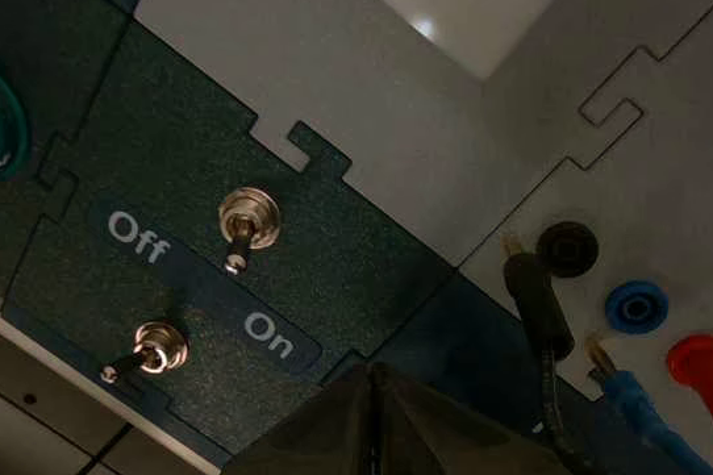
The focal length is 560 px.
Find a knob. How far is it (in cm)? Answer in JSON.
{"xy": [246, 211], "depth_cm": 14.2}
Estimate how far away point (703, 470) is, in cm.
10.4
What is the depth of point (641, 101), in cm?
11.8
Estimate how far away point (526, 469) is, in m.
0.080
